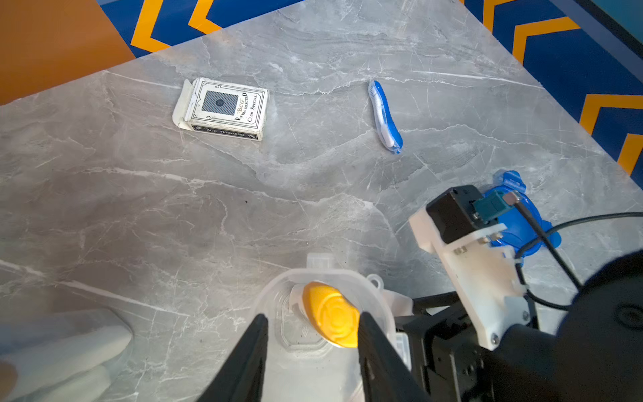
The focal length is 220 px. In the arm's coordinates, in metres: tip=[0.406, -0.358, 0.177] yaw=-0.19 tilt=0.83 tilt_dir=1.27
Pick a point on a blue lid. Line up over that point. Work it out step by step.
Blue lid: pixel (519, 233)
Spot straight below the gripper: (297, 302)
Offset right in the picture ≈ 0.271 m
Offset up in the picture ≈ 0.072 m
Picture right, in the arm's axes = (cos(yaw), sin(yaw)) = (cos(-0.19), sin(-0.19)) = (0.982, -0.189)
Picture up, in the arm's axes = (-sin(yaw), cos(yaw)) = (0.189, 0.982)
Move = offset right × picture right + offset up × picture up = 0.271 × (0.982, -0.189) + 0.072 × (0.189, 0.982) = (0.280, 0.019) m
New position = tip + move = (0.406, -0.358) + (0.280, 0.019) = (0.686, -0.339) m
Length of the move = √(0.280² + 0.019²) = 0.281 m
Already lined up (within 0.02 m)? 0.281 ≥ 0.02, so no
